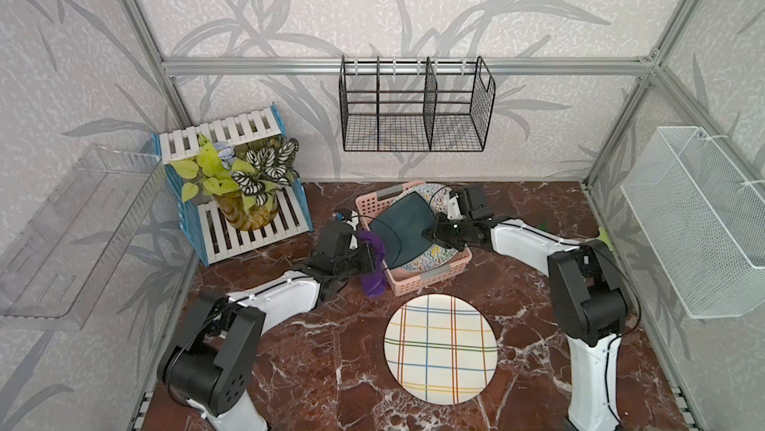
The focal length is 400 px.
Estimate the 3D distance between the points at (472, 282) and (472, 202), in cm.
27.4
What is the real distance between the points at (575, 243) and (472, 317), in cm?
40.0
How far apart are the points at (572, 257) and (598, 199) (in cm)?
76.2
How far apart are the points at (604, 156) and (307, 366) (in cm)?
101.1
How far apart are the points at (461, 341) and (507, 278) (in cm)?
22.0
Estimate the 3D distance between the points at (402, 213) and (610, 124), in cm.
64.0
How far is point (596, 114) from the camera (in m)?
1.099
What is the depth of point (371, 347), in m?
0.899
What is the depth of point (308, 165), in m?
1.225
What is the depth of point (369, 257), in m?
0.835
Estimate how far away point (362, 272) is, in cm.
84.8
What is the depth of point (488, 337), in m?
0.914
